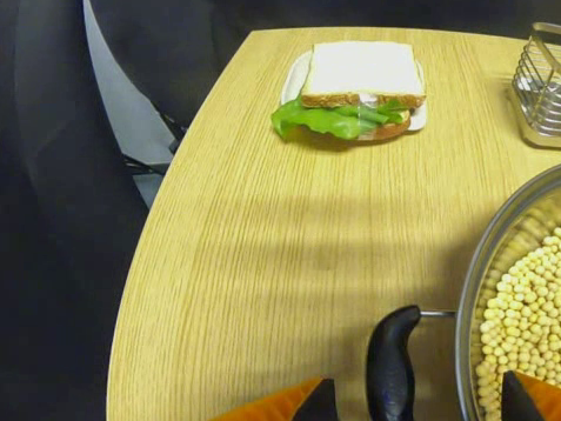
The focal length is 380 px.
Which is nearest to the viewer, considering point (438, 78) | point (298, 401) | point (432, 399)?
point (298, 401)

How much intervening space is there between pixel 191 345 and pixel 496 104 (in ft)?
1.295

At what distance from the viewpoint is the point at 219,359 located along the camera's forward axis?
244mm

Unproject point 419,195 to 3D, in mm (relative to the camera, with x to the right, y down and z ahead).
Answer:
(112, -14, 290)

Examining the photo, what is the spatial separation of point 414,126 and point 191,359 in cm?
29.2

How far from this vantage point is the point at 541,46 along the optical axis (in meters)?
0.240

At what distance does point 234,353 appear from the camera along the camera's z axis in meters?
0.244

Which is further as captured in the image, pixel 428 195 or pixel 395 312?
pixel 428 195

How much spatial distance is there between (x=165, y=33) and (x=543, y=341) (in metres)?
0.742

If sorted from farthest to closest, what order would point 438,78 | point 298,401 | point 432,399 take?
point 438,78 → point 432,399 → point 298,401

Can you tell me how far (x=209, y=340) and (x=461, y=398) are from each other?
0.587ft

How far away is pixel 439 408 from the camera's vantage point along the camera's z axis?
18.6 centimetres

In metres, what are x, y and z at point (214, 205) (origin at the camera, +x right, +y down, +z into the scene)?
(-0.058, -0.005, 0.326)

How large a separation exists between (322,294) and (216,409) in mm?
121

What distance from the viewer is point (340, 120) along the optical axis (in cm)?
30.8

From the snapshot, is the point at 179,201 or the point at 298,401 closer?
the point at 298,401

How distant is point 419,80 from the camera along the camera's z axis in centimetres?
31.7

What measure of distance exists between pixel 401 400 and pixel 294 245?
6.55 inches

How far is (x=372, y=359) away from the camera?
0.496 ft

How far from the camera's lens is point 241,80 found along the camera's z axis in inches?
17.41

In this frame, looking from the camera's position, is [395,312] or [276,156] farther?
[276,156]

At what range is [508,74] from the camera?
376 mm

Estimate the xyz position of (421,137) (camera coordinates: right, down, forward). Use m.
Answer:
(0.130, -0.080, 0.330)
